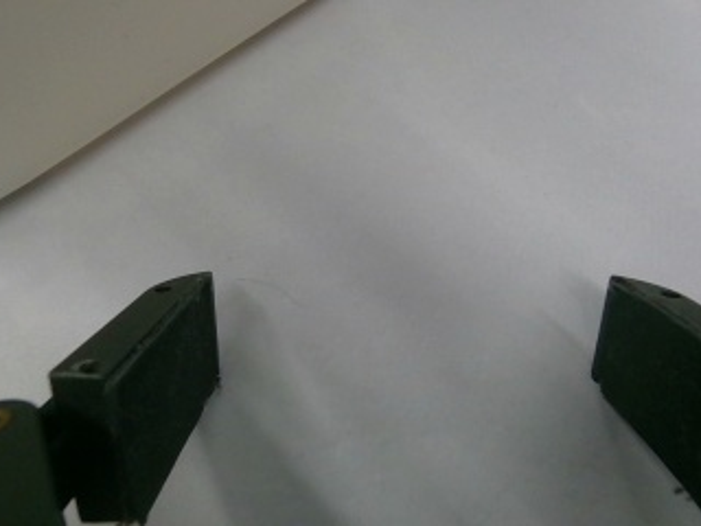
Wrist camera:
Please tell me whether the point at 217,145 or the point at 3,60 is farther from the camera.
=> The point at 217,145 is deeper.
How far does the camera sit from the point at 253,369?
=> It's roughly 0.108 m from the lens.
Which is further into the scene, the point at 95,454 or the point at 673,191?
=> My answer is the point at 673,191.
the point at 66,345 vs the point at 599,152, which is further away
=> Looks like the point at 599,152.
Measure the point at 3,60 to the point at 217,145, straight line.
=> Best guess: 0.052 m.
